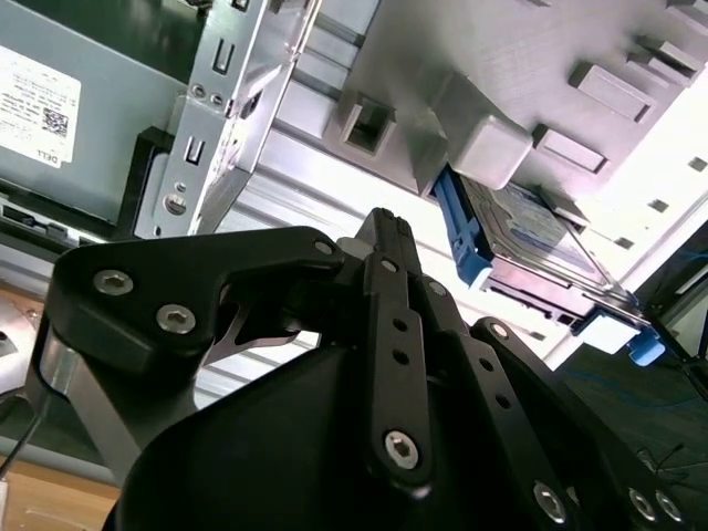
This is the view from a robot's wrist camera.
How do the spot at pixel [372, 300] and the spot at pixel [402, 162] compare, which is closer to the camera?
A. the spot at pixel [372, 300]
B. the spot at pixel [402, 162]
A.
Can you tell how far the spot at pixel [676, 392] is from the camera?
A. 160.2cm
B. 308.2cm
A.
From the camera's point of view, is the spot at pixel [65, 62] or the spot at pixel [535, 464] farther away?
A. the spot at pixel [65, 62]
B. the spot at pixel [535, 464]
A.
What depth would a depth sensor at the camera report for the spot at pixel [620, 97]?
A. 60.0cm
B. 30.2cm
B.
